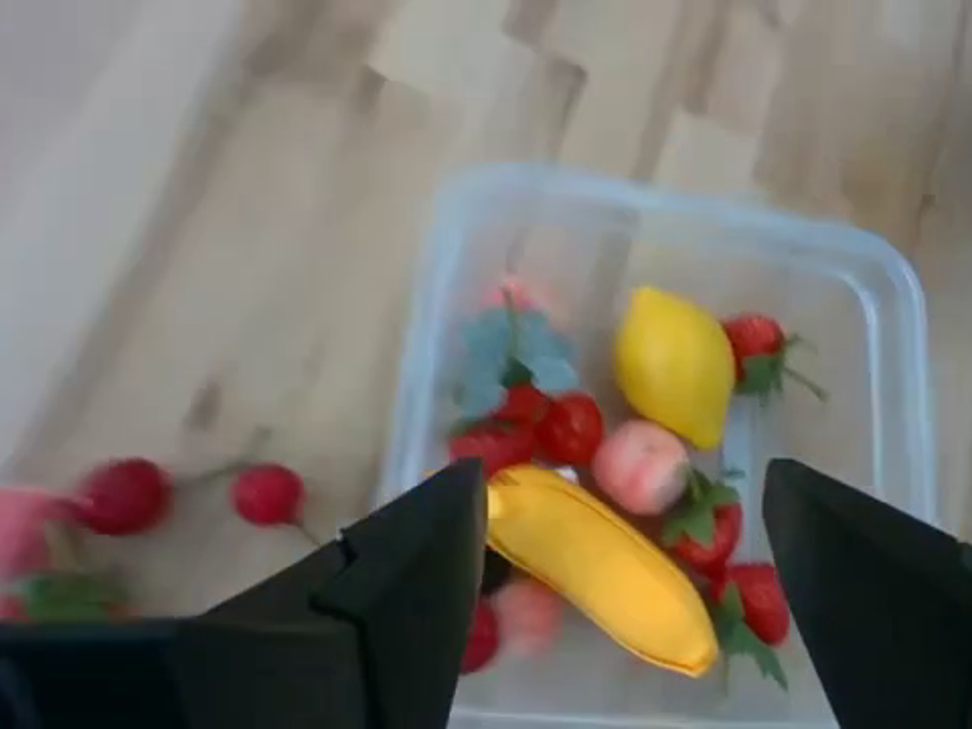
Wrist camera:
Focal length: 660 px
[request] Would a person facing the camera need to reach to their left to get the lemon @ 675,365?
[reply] Yes.
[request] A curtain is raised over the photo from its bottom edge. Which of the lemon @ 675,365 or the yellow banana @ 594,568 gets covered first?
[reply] The yellow banana.
